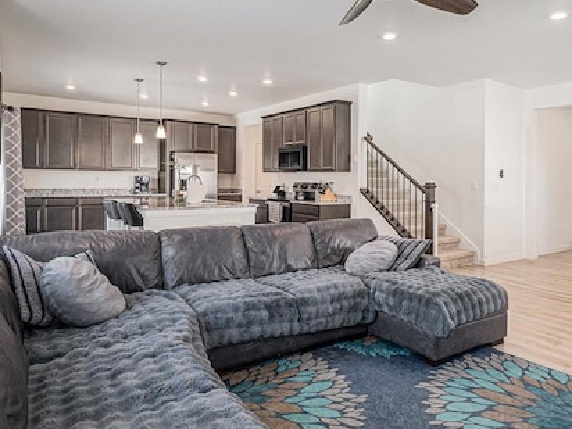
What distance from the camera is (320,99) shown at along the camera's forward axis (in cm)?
723

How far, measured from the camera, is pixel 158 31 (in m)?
4.21

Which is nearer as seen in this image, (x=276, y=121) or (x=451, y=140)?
(x=451, y=140)

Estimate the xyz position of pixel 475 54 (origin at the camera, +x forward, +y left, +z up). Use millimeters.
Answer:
(4811, -2233, 1880)

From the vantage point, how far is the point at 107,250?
10.3 ft

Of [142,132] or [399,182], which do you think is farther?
[142,132]

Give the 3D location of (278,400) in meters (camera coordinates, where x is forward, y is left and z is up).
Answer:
(2.54, 0.04, -1.05)

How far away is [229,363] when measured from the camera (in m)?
2.86

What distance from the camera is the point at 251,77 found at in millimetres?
6063

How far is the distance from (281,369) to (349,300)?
0.70 metres

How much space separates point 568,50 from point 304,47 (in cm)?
294

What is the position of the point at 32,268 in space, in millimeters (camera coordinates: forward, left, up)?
(2612, 1459, -305)

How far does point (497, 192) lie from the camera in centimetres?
638

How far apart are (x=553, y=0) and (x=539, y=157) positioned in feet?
13.9

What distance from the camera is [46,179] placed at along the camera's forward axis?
809 cm

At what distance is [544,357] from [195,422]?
2716 mm

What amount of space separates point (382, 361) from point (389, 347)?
0.88ft

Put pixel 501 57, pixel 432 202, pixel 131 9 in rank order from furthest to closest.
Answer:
pixel 432 202 → pixel 501 57 → pixel 131 9

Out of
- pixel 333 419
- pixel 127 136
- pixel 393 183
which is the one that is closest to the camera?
pixel 333 419

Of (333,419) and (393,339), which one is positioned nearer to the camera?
(333,419)

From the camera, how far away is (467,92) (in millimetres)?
6276

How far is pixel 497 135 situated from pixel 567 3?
10.6ft

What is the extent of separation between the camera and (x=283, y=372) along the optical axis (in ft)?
9.44
